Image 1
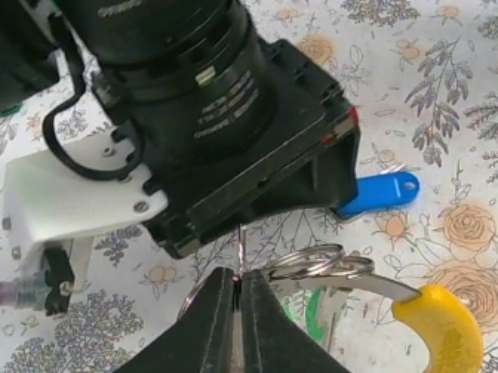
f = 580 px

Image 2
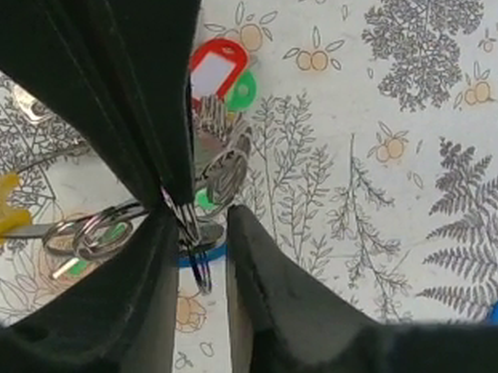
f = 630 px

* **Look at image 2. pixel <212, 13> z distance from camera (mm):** 286
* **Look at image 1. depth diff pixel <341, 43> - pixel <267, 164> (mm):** 180
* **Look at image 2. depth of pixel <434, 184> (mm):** 334
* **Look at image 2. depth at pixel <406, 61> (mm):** 322
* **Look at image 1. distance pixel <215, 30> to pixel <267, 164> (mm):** 58
